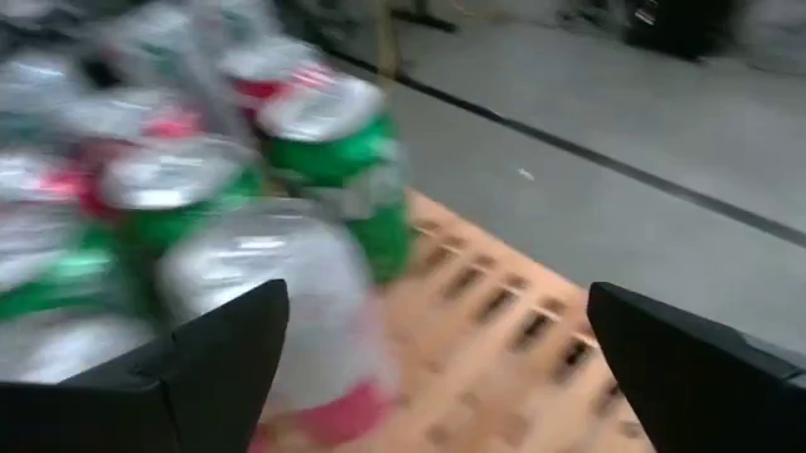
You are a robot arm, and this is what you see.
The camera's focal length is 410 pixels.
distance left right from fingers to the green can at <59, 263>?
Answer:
Left: 154mm
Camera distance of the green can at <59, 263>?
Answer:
Approx. 163mm
